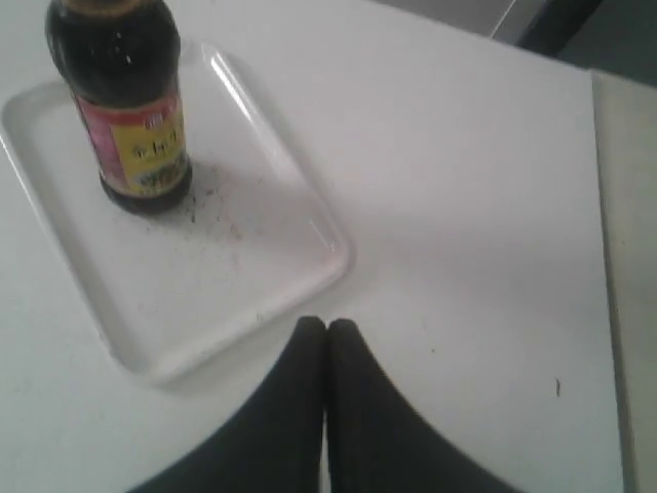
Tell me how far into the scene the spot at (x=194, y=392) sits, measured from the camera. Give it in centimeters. 35 centimeters
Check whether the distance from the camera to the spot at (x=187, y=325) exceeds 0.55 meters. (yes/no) No
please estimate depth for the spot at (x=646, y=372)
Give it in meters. 0.43 meters
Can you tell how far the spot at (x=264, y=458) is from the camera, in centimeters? 6 centimeters
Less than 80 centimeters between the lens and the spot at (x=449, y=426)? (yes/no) Yes
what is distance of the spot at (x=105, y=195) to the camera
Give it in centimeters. 40 centimeters
